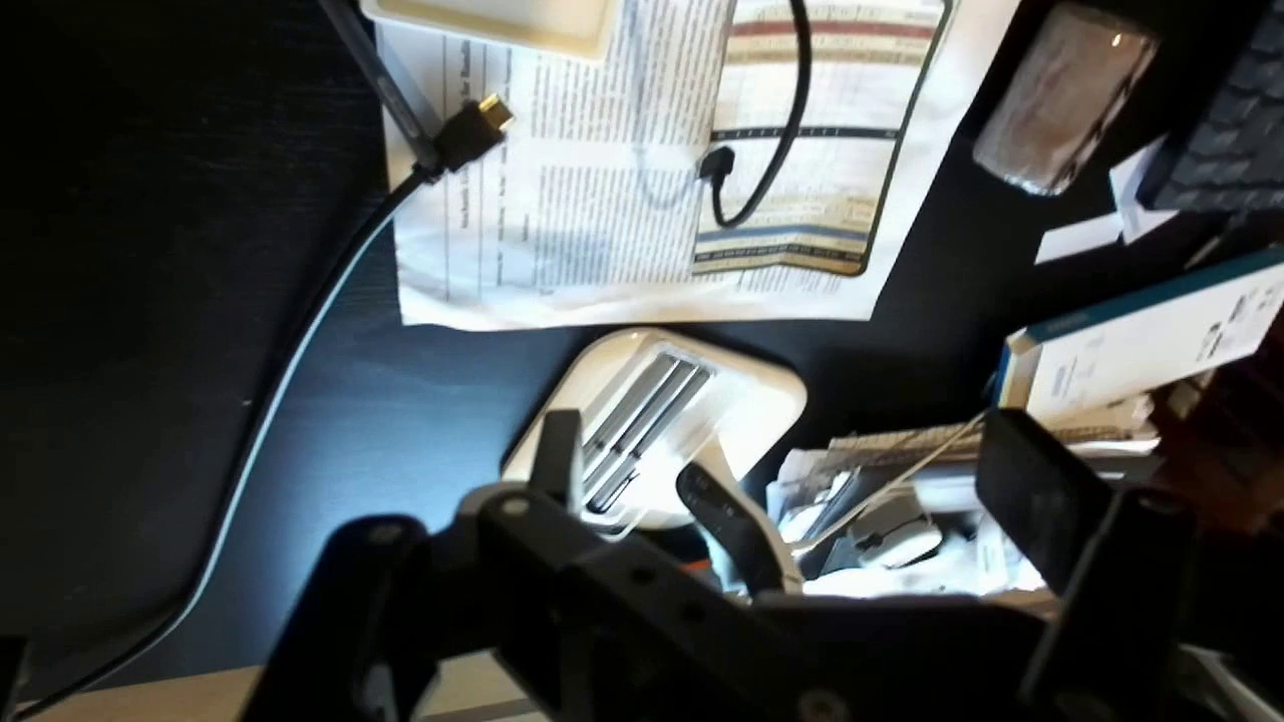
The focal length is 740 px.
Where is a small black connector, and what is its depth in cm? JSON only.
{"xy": [469, 133], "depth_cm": 30.9}
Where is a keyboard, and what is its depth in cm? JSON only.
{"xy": [1215, 171], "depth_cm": 42.7}
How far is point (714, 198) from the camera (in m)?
0.372
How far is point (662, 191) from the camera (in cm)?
36.4
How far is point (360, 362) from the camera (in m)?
0.396
